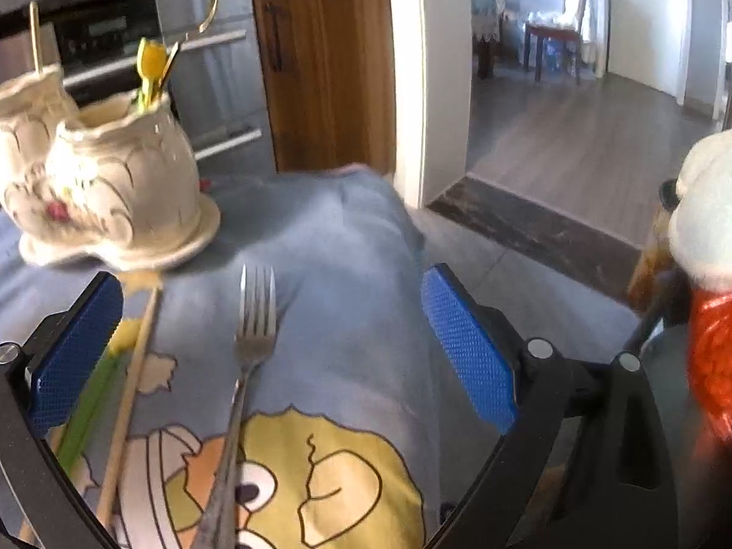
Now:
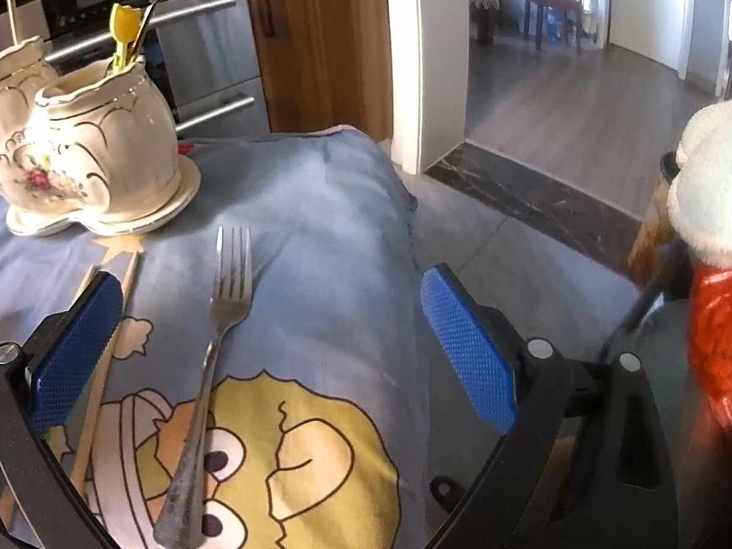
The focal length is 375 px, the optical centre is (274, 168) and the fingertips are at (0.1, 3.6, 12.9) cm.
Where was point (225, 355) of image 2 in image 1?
[253, 392]
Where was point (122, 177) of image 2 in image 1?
[145, 214]
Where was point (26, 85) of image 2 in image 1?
[47, 116]
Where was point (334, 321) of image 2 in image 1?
[356, 358]
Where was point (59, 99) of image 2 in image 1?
[84, 135]
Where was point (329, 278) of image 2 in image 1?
[350, 317]
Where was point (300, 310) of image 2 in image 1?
[323, 347]
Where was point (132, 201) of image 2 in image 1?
[154, 238]
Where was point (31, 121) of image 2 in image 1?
[52, 153]
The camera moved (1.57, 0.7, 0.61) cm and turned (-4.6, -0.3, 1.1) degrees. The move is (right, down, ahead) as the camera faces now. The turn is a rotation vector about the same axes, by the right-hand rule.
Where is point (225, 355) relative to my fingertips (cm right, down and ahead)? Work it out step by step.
Same point in image 1: (253, 392)
Lens distortion: significant, but it mostly cancels in the depth
Without the rotation = (253, 392) rotated by (4.6, 0.3, -1.1) degrees = (260, 353)
Parallax in x = 260 − 225 = 35 px
Pixels from centre = 260 − 274 = -14 px
Depth = (focal length × move right − pixels from centre × move ahead) / parallax = (375 × 1.57 − (-14) × 0.61) / 35 = (588.75 − (-8.54)) / 35 = 597.29 / 35 = 17.1 cm
Right of the camera ≈ -2.4 cm
Down from the camera ≈ 9.4 cm
Offset = (right, down, depth) − fingertips = (-2.4, 9.4, 17.1) − (0.1, 3.6, 12.9) = (-2.5, 5.8, 4.2) cm
Would closing now pinch that exact spot? no
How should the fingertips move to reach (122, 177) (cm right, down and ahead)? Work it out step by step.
Same point in image 1: (145, 214)
Lens distortion: too large to triangulate
Estimated depth ≈ 21.8 cm
Right of the camera ≈ -9.4 cm
Down from the camera ≈ 0.5 cm
Offset = (right, down, depth) − fingertips = (-9.4, 0.5, 21.8) − (0.1, 3.6, 12.9) = (-9.5, -3.1, 8.9) cm
Would closing now pinch that exact spot? no
